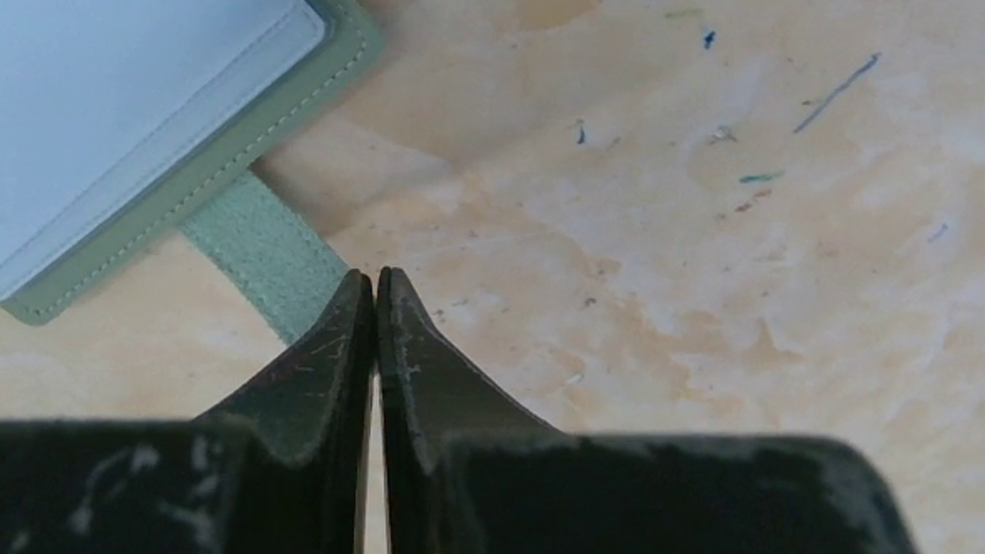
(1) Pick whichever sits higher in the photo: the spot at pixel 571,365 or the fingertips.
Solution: the fingertips
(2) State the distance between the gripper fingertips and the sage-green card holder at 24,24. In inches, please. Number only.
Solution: 3
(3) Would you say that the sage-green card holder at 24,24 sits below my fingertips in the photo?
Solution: no
